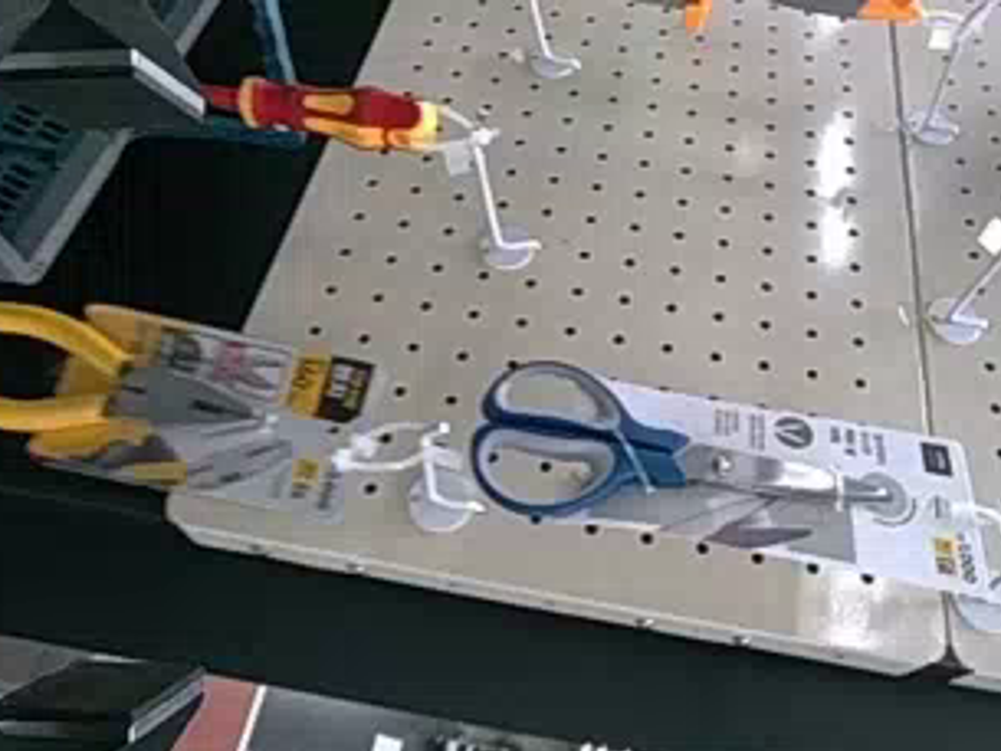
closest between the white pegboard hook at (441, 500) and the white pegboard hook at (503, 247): white pegboard hook at (441, 500)
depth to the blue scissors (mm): 290
